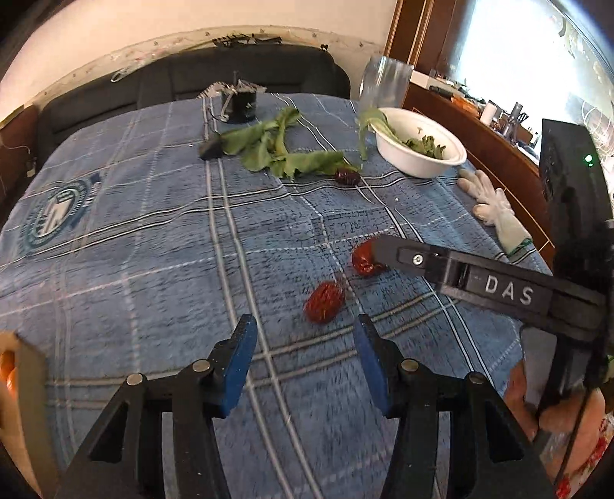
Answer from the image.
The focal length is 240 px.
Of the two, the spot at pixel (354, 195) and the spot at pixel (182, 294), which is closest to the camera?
the spot at pixel (182, 294)

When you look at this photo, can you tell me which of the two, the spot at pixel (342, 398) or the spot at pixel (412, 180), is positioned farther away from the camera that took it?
the spot at pixel (412, 180)

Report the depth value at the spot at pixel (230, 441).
9.6 cm

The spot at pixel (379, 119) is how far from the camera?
25.2 cm

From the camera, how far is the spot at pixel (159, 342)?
12.2 cm

